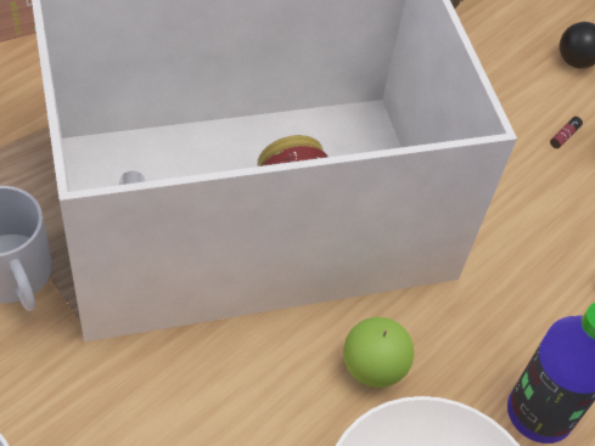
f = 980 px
**Question:** From the camera, how far is the battery at [566, 131]? [mm] Just the number.
**Answer:** 1124

**Question:** What is the Euclidean distance between the battery at [566, 131] and the bottle at [566, 373]? [mm] Just the number.
**Answer:** 401

**Question:** Report the point-to-point distance between the spot at [436, 100] and the spot at [123, 88]. [mm] Just the number.
**Answer:** 324

**Question:** Please identify which of the bottle at [566, 373] and the spot at [436, 100] is nearest the camera.
**Answer:** bottle at [566, 373]

**Question:** distance camera the spot at [366, 123]
[mm] Just the number.
**Answer:** 1116

**Question:** Checking: how far is the spot at [161, 140] from my camera right now? [mm] Just the number.
**Answer:** 1073

**Question:** What's the depth to the spot at [192, 92]? [mm] Just the number.
**Answer:** 1055

**Question:** Estimate how far from the lens the spot at [194, 96] is. [mm] Just the number.
**Answer:** 1060

